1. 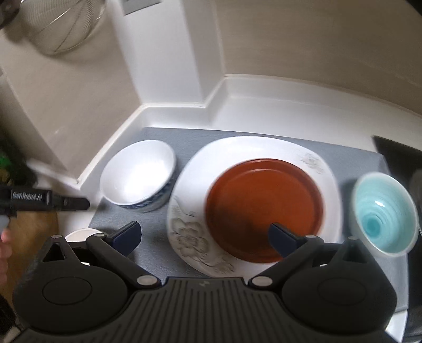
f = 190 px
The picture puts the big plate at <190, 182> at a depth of 26.7 cm.
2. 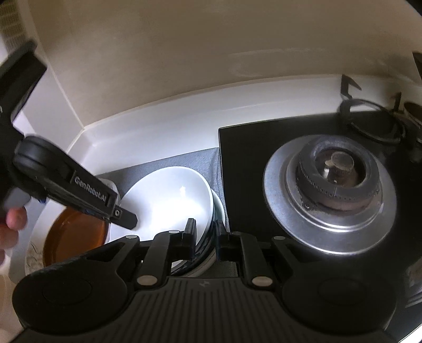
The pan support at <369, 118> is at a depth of 29.1 cm.
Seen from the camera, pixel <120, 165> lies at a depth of 37.1 cm.
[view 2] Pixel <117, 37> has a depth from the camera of 30.2 cm.
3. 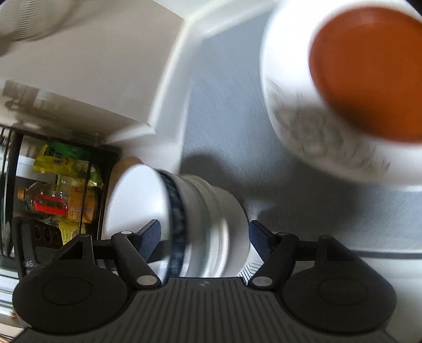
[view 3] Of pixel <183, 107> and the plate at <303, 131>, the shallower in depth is the plate at <303, 131>.
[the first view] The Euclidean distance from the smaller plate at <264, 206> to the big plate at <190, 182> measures 10.3 cm.
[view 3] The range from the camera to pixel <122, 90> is 23.6 cm.
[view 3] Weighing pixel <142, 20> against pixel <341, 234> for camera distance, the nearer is pixel <341, 234>.
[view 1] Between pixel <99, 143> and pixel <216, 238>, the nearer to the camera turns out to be pixel <216, 238>.
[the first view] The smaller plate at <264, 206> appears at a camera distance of 24.3 cm.
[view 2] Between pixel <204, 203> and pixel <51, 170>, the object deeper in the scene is pixel <204, 203>.
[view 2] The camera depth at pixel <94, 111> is 42.6 cm.
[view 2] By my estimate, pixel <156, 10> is 26.9 cm from the camera.
